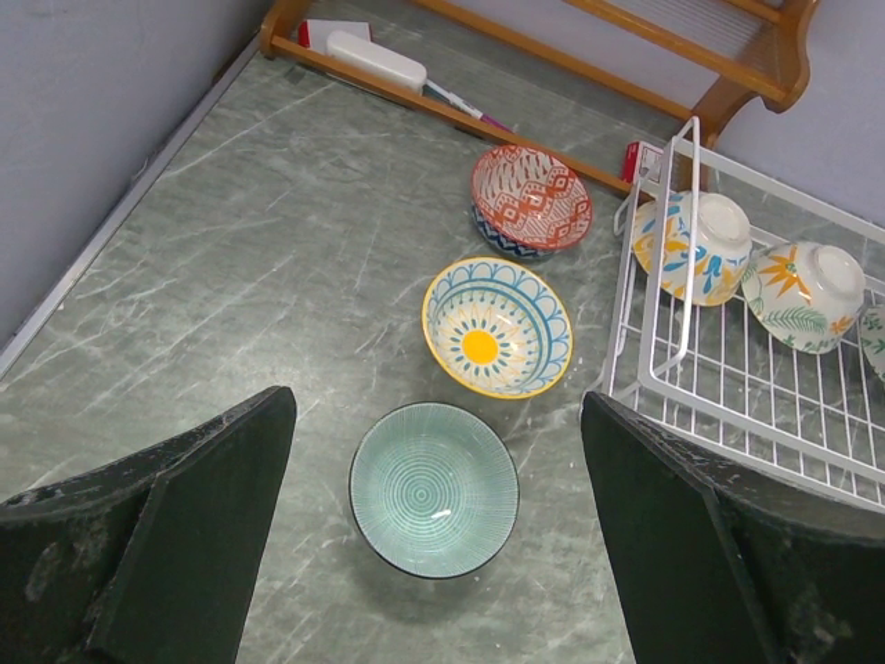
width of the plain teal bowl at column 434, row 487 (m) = 0.111
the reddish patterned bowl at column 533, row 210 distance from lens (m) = 0.536
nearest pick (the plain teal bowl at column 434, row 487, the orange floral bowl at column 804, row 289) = plain teal bowl
